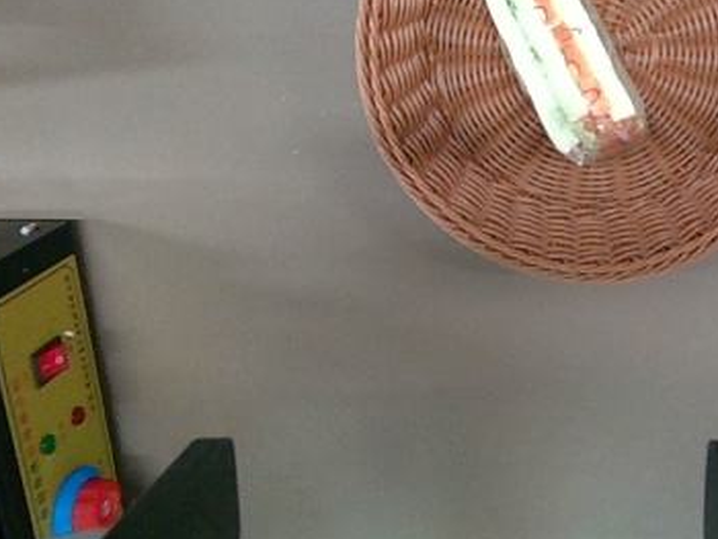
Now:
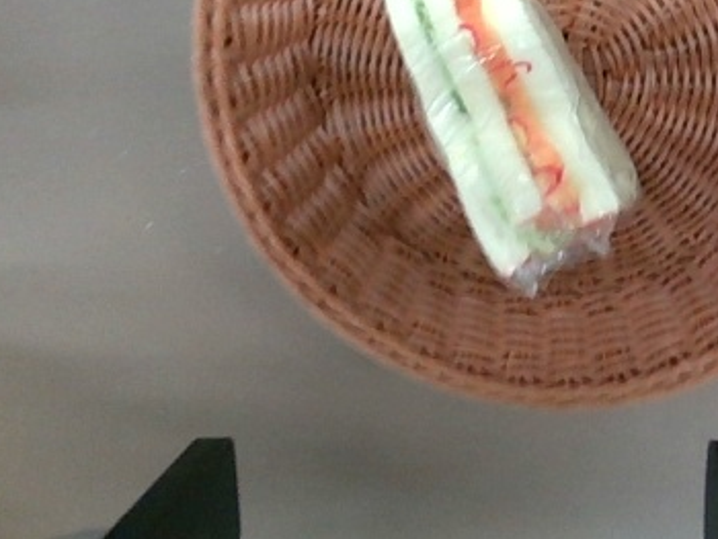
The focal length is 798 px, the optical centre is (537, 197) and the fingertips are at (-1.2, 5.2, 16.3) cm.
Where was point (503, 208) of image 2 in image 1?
[564, 112]
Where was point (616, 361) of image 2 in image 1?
[626, 250]
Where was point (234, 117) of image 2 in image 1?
[379, 66]
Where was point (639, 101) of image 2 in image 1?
[647, 68]
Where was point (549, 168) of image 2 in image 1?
[592, 89]
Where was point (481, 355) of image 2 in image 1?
[532, 243]
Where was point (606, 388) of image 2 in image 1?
[619, 267]
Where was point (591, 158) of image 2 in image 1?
[619, 86]
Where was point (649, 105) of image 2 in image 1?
[653, 72]
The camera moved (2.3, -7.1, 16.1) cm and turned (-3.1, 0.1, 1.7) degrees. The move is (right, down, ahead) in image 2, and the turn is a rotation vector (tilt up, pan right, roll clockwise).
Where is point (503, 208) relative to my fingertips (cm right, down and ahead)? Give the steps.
Match in image 1: (564, 112)
Lens distortion: small
Without the rotation = (564, 112) rotated by (3.1, -0.1, -1.7) degrees = (560, 67)
Disparity in y = 67 − 208 = -141 px
Pixels from centre = 67 − 197 = -130 px
Depth = (focal length × move down − pixels from centre × move ahead) / disparity = (798 × (-7.1) − (-130) × 16.1) / (-141) = (-5665.8 − (-2093)) / (-141) = -3572.8 / (-141) = 25.3 cm
Right of the camera = (x − centre x) × depth / focal length = (503 − 537) × 25.3 / 798 = -1.1 cm
Down from the camera = (y − centre y) × depth / focal length = (208 − 197) × 25.3 / 798 = 0.3 cm
From the fingertips = (right, down, depth) − fingertips = (-1.1, 0.3, 25.3) − (-1.2, 5.2, 16.3) = (0.1, -4.9, 9.0) cm
Between the fingers? no
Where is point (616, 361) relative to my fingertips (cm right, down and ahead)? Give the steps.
Match in image 1: (626, 250)
Lens distortion: small
Without the rotation = (626, 250) rotated by (3.1, -0.1, -1.7) degrees = (625, 204)
Disparity in y = 204 − 361 = -157 px
Pixels from centre = 204 − 197 = 7 px
Depth = (focal length × move down − pixels from centre × move ahead) / disparity = (798 × (-7.1) − 7 × 16.1) / (-157) = (-5665.8 − 112.7) / (-157) = -5778.5 / (-157) = 36.8 cm
Right of the camera = (x − centre x) × depth / focal length = (616 − 537) × 36.8 / 798 = 3.6 cm
Down from the camera = (y − centre y) × depth / focal length = (361 − 197) × 36.8 / 798 = 7.6 cm
From the fingertips = (right, down, depth) − fingertips = (3.6, 7.6, 36.8) − (-1.2, 5.2, 16.3) = (4.8, 2.4, 20.5) cm
Between the fingers? no
